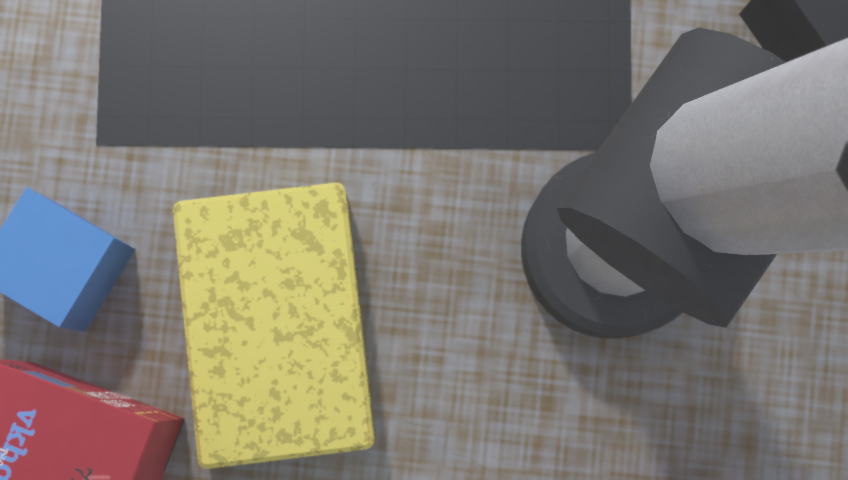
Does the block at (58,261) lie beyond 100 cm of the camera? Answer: no
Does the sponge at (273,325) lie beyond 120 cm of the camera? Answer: no
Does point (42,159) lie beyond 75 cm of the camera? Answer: no
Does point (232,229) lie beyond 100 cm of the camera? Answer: no
